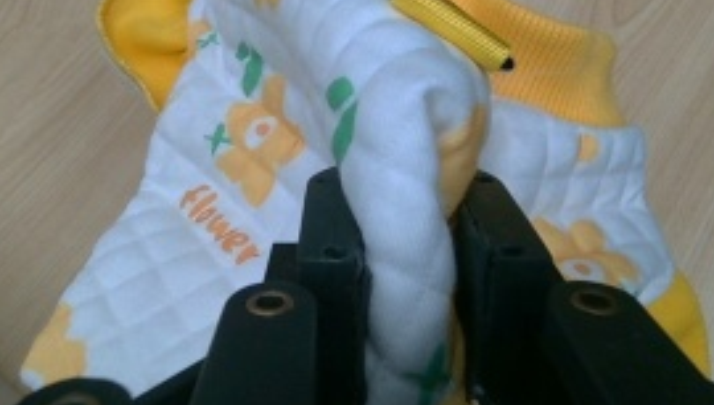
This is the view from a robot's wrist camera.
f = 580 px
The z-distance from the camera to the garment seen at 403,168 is 7.9 centimetres.
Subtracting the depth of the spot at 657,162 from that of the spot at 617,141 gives -12.7 centimetres.
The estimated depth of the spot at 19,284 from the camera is 26.7 centimetres.
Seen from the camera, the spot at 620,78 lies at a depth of 26.9 centimetres.
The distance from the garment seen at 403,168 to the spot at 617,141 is 7.7 centimetres.
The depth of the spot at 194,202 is 13.3 centimetres.
